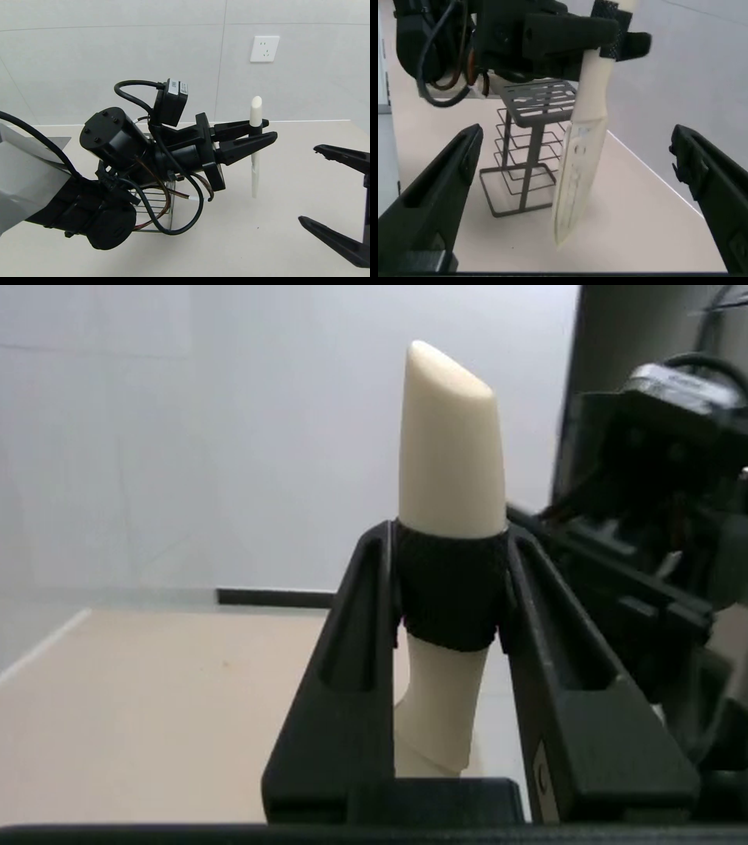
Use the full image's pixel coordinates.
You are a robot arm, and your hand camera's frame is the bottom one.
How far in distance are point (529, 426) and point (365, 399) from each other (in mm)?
581

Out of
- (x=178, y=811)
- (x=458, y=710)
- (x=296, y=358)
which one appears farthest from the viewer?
(x=296, y=358)

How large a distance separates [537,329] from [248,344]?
918 mm

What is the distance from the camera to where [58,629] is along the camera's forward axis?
783 mm

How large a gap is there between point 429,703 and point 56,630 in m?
0.815

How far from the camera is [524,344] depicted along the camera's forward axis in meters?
1.656

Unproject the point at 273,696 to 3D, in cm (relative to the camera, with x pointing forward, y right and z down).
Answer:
(63.2, -12.3, 16.2)

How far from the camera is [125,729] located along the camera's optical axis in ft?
1.889

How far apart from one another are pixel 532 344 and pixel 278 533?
1.056 m

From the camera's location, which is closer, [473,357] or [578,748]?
[578,748]

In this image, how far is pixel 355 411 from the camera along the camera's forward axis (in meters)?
1.661

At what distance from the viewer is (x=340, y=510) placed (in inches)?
70.17

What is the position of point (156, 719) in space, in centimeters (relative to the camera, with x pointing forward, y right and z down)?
(59.3, -24.6, 17.7)

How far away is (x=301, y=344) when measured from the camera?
156.0 centimetres

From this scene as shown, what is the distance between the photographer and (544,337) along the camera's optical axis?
1.650m

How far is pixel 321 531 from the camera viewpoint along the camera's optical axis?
5.902 feet

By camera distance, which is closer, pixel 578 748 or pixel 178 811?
pixel 578 748
